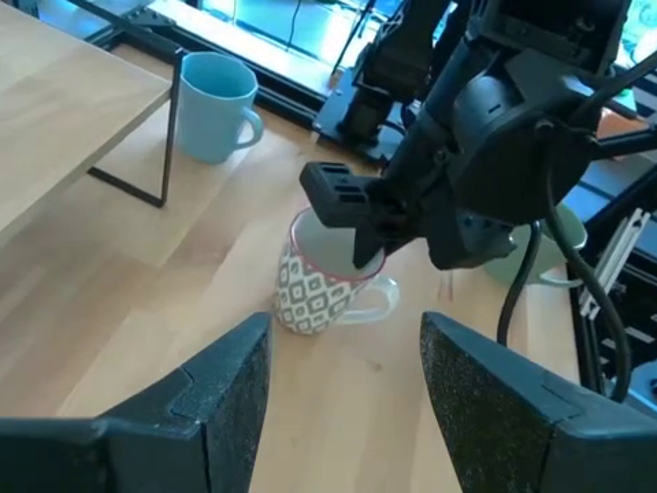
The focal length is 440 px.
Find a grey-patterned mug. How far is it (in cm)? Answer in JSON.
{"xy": [322, 281], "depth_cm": 35.8}
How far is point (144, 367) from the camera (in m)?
0.368
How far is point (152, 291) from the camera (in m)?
0.414
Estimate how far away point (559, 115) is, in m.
0.209
